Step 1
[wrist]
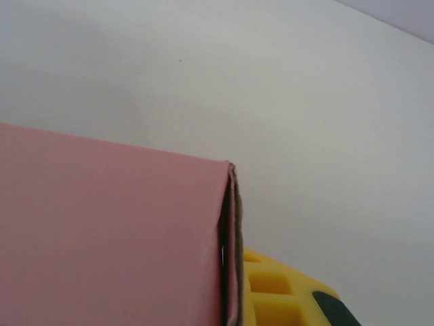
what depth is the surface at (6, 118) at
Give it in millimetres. 214 mm
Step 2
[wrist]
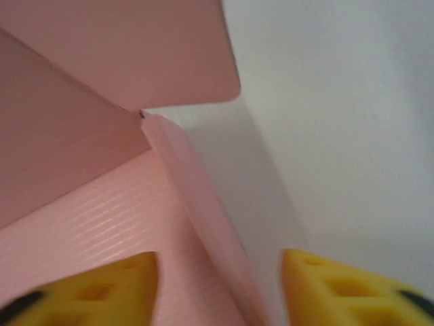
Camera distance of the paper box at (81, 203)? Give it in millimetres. 123 mm
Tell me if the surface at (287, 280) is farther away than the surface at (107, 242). No
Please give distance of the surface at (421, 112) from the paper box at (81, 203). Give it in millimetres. 152 mm
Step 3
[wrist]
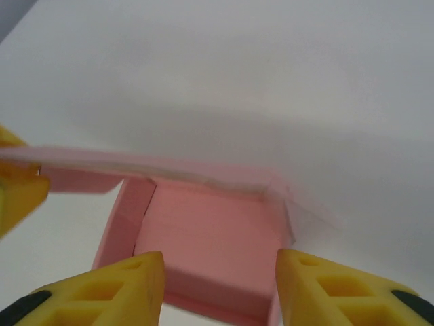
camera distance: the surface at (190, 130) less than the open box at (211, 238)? No
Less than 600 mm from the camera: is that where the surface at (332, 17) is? Yes
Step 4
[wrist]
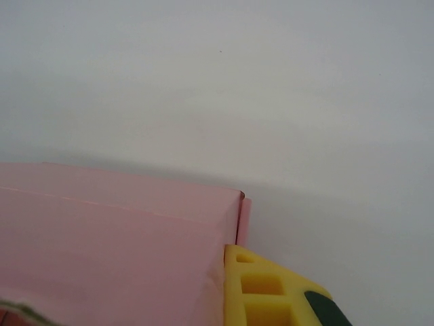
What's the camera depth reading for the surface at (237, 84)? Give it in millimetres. 282 mm
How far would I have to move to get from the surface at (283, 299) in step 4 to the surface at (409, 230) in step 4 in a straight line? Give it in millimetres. 166 mm
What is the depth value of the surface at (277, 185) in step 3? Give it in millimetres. 252 mm
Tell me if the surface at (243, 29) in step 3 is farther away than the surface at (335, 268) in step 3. Yes
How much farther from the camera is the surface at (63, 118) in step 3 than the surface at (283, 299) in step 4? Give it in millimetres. 317 mm
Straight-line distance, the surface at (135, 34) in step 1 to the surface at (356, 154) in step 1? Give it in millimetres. 275 mm
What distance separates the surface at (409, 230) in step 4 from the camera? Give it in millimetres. 179 mm
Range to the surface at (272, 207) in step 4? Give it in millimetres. 198 mm
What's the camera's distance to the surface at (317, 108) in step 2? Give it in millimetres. 110 mm
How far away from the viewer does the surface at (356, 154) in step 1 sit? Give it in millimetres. 297 mm
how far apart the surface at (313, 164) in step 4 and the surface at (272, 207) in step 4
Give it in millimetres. 53 mm
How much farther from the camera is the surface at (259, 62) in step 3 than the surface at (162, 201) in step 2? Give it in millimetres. 203 mm
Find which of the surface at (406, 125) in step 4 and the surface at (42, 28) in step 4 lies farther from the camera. The surface at (42, 28) in step 4
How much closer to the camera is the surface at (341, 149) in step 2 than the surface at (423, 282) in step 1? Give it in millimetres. 149 mm
